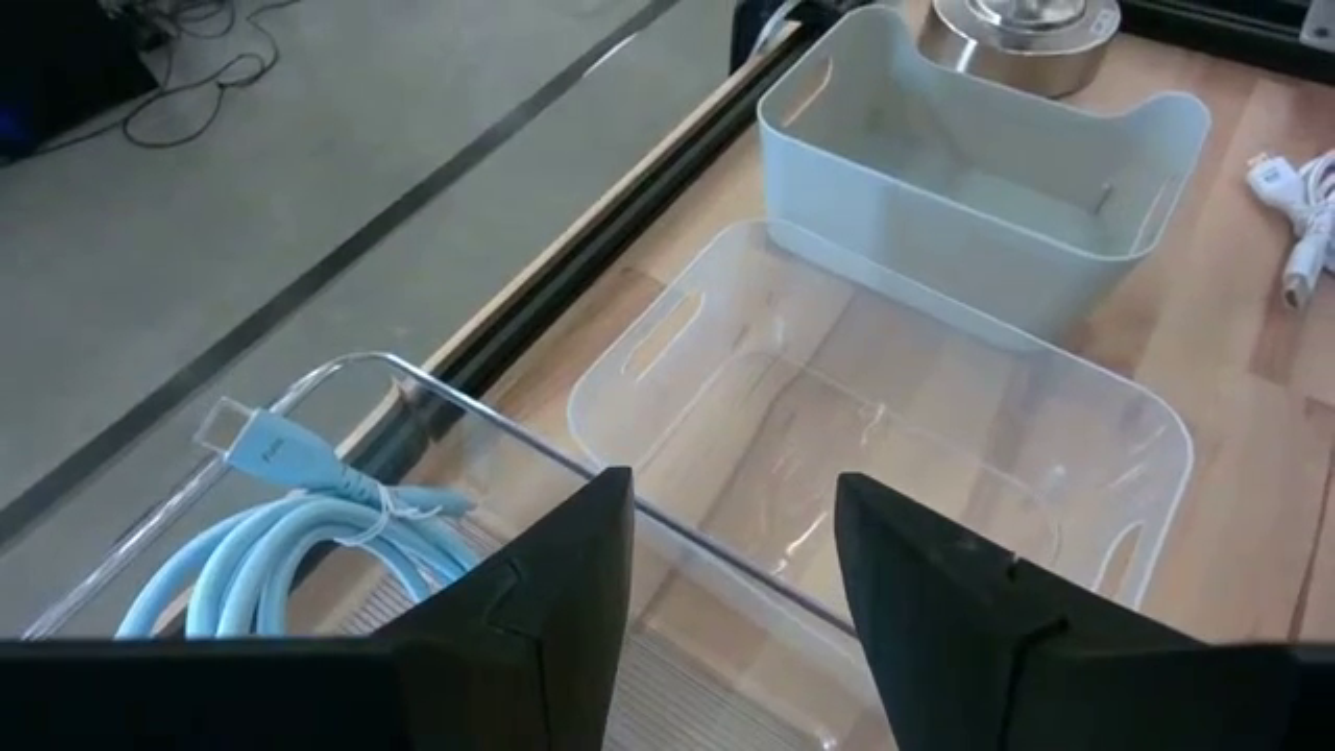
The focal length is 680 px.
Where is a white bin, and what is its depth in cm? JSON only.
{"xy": [998, 190], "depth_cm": 41.6}
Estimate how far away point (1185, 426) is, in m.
0.324
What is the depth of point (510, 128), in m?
1.886
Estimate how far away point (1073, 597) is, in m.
0.066
